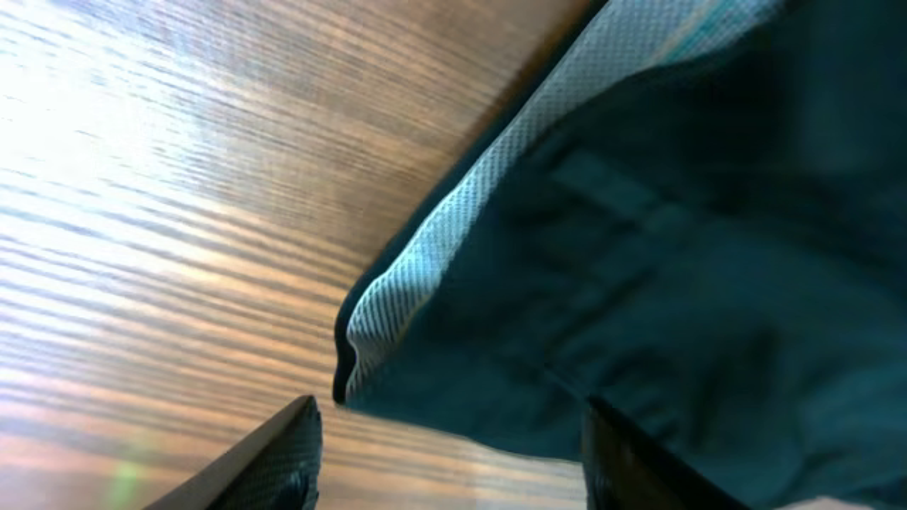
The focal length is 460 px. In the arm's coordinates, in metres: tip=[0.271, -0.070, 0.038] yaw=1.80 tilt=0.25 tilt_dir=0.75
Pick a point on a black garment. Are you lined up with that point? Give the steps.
Black garment: at (675, 281)
Where the gripper would land: (432, 273)
Gap right in the image ~ 0.076 m
Gap up in the image ~ -0.009 m
Image right, in the arm's axes = (cos(yaw), sin(yaw)) = (cos(1.80), sin(1.80)) = (-0.227, 0.974)
Image up, in the arm's axes = (-sin(yaw), cos(yaw)) = (-0.974, -0.227)
Move = gap right * image right + gap up * image up = 0.076 * (-0.227, 0.974) + (-0.009) * (-0.974, -0.227) = (-0.008, 0.076) m
Target = tip + move = (0.271, -0.070) + (-0.008, 0.076) = (0.263, 0.006) m
Distance to move = sqrt((-0.008)**2 + 0.076**2) = 0.076 m
Lined up (within 0.02 m)? 0.076 >= 0.02, so no
